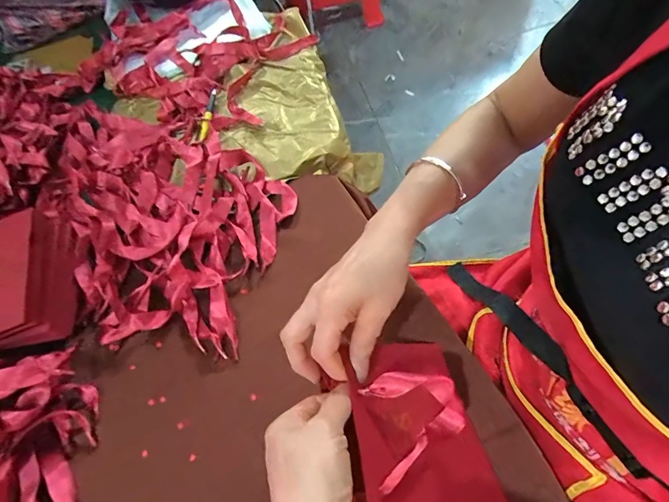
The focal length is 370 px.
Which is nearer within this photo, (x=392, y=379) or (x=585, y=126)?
(x=585, y=126)

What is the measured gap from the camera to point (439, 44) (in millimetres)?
1498

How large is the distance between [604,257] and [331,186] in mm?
363

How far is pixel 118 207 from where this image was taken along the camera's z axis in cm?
44.8

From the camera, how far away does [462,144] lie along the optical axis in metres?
0.337

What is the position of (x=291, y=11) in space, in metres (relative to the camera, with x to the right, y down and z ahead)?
(-0.078, -0.432, 0.666)

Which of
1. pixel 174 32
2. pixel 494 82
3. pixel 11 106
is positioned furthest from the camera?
pixel 494 82

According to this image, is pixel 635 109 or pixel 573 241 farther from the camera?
pixel 573 241

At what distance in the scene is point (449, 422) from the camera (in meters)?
0.303

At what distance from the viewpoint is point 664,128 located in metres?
0.173

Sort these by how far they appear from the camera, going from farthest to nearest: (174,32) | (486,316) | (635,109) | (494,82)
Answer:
1. (494,82)
2. (174,32)
3. (486,316)
4. (635,109)

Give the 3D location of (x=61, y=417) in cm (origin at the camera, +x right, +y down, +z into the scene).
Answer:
(-27.0, 16.5, 36.5)

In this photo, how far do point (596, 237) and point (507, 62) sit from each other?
1476mm

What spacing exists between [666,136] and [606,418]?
18.3cm

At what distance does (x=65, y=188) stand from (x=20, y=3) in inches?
20.09

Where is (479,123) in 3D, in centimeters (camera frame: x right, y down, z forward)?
(13.5, -11.8, 34.2)

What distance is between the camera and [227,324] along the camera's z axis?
389 mm

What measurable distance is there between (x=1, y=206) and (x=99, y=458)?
14.06 inches

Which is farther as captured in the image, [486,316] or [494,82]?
[494,82]

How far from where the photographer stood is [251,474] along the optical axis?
332 mm

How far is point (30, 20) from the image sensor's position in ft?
2.480

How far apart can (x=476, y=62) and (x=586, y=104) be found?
53.58 inches

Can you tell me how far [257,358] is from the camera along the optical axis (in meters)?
0.395
